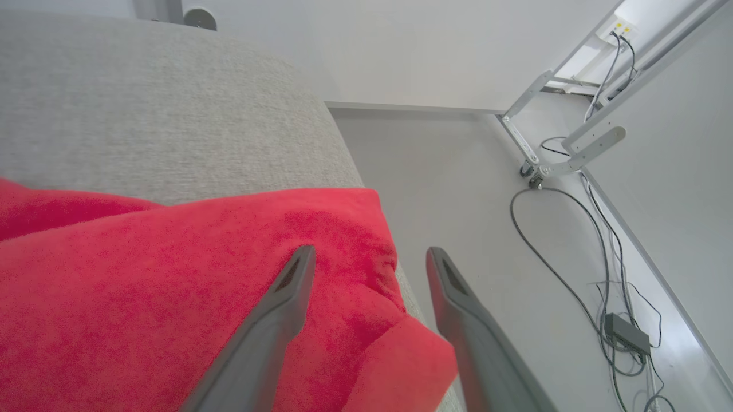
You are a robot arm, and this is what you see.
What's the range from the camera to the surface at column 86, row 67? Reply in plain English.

The depth is 17.2 cm.

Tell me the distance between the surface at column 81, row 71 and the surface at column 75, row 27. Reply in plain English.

Best guess: 5.4 cm.

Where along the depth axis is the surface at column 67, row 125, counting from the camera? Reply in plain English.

Somewhere near 14.9 cm.

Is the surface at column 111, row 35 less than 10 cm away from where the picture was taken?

No.

